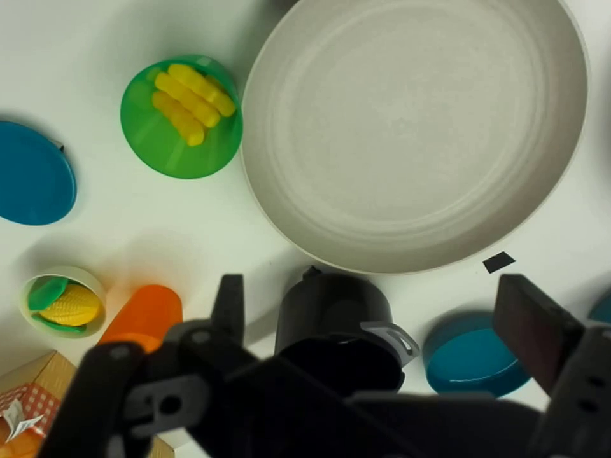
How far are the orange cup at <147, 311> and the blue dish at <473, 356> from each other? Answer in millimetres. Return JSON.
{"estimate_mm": 337}

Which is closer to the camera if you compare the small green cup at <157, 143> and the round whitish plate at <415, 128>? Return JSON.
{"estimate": "small green cup"}

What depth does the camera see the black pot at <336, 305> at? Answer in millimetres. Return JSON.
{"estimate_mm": 404}

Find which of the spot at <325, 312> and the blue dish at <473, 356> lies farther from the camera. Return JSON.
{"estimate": "blue dish at <473, 356>"}

